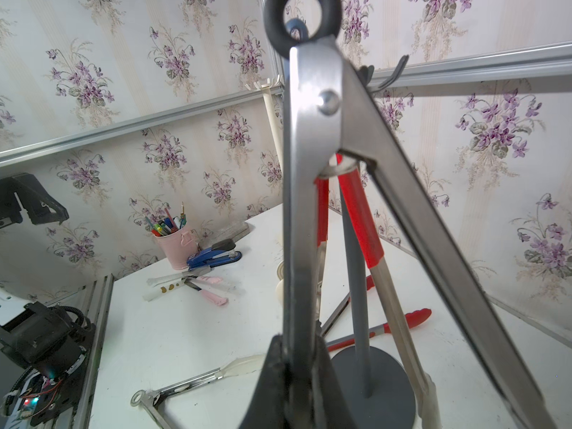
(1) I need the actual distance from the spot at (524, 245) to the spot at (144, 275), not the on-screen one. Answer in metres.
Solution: Looks like 0.938 metres.
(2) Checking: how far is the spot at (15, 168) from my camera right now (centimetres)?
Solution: About 64.0 centimetres from the camera.
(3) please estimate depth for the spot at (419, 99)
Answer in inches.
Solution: Approximately 19.4 inches.
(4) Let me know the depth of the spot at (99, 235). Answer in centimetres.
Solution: I'd say 76.7 centimetres.
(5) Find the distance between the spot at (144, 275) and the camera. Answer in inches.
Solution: That's 30.0 inches.
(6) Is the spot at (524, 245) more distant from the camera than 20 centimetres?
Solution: Yes
